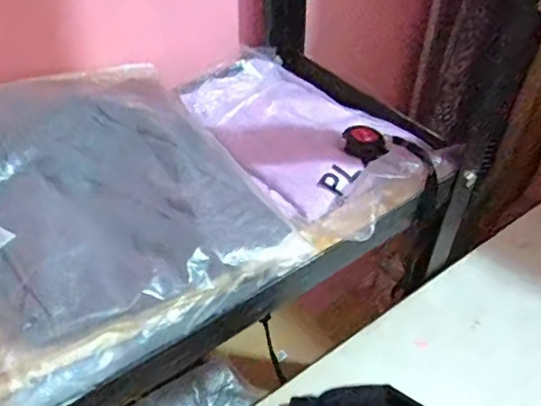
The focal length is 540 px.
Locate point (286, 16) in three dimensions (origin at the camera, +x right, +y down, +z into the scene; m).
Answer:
(0.024, -0.280, 0.860)

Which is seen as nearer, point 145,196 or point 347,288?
point 145,196

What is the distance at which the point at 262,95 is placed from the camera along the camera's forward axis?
812 mm

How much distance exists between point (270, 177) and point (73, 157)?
0.241 meters

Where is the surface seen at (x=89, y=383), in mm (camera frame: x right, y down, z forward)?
(-167, 165, 481)

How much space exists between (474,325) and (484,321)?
0.014 m

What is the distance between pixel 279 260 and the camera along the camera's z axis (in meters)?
0.564

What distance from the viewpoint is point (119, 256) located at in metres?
0.515

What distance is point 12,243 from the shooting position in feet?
1.671

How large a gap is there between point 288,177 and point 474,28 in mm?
424

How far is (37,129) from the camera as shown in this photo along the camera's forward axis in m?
0.593

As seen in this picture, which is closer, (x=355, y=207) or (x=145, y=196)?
(x=145, y=196)

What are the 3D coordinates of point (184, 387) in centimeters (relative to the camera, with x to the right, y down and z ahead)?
(-17.2, 36.7, 104.9)

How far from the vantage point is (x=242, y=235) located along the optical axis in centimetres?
54.7

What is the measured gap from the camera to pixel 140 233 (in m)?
0.541

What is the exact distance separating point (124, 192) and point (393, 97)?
77.5cm

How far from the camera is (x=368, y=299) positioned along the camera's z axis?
112.1cm

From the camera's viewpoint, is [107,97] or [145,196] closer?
[145,196]

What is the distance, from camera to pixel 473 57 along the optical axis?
94.6cm

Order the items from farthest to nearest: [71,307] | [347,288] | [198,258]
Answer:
[347,288], [198,258], [71,307]

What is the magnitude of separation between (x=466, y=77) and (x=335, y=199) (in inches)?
18.86

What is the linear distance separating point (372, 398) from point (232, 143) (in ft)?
1.264

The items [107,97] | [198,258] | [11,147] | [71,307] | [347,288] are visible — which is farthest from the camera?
[347,288]
